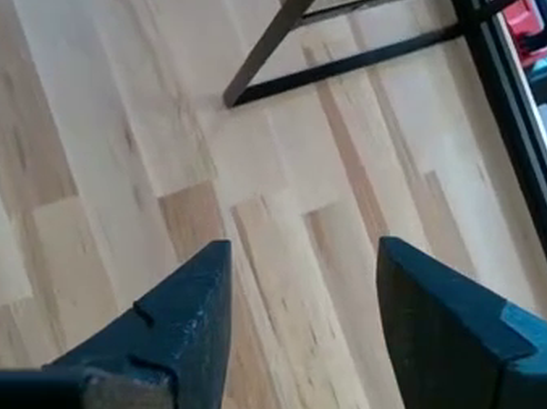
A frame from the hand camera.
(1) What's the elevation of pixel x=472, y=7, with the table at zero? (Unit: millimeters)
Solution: Roughly 17 mm.
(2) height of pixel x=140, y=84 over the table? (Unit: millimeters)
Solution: Roughly 0 mm.
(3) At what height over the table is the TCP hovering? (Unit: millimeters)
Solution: Roughly 244 mm.
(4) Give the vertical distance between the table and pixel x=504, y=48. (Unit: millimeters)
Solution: Roughly 20 mm.
